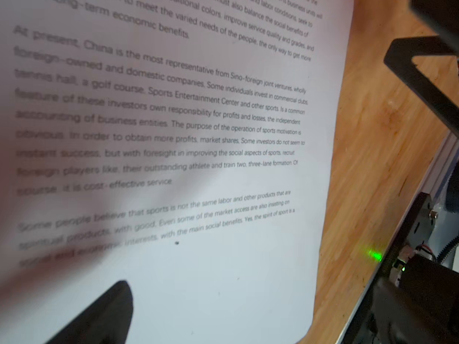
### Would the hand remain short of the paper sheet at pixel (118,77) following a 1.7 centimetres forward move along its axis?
Yes.

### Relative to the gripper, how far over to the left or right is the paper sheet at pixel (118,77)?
49 millimetres to the left.

